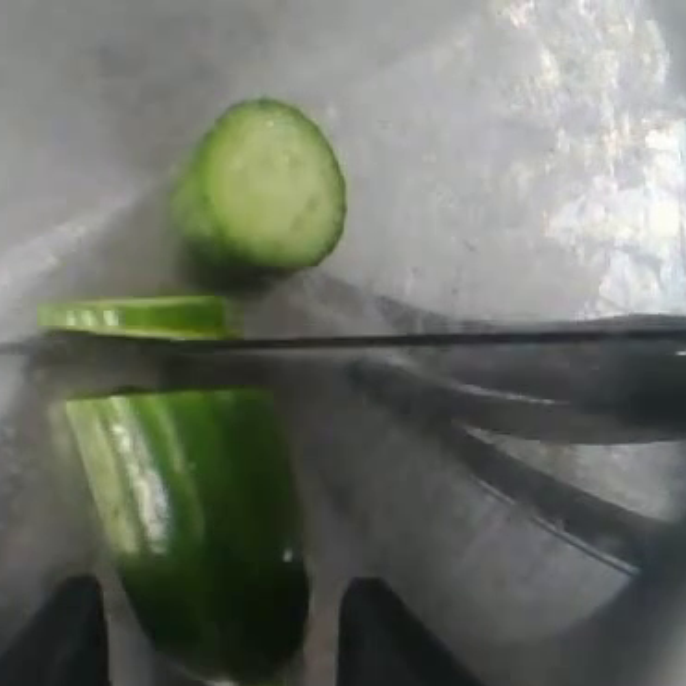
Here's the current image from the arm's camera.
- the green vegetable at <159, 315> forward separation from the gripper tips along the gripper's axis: 0.6 inches
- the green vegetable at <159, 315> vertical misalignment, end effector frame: 1.6 inches up
